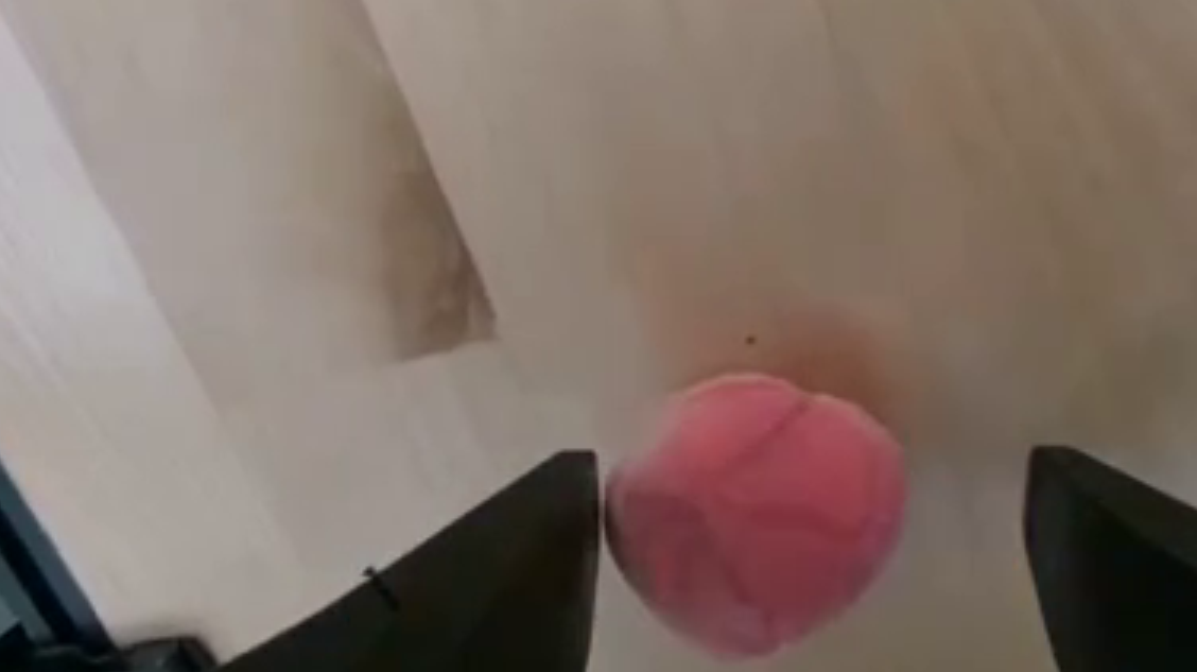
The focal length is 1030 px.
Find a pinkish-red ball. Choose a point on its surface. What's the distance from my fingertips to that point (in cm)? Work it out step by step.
Where the fingertips would meet: at (811, 489), depth ~ 10.9 cm
Pinkish-red ball: at (759, 498), depth ~ 10.1 cm
Forward = object depth - fingertip depth = 10.1 - 10.9 = -0.8 cm
Right of the fingertips ~ -0.6 cm
Down from the fingertips ~ 0.0 cm
Straight-line distance = sqrt(forward**2 + right**2 + down**2) = sqrt((-0.8)**2 + (-0.6)**2 + 0.0**2) = 1.0 cm
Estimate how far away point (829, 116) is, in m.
0.10
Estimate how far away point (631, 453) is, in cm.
10.7
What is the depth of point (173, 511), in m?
0.15
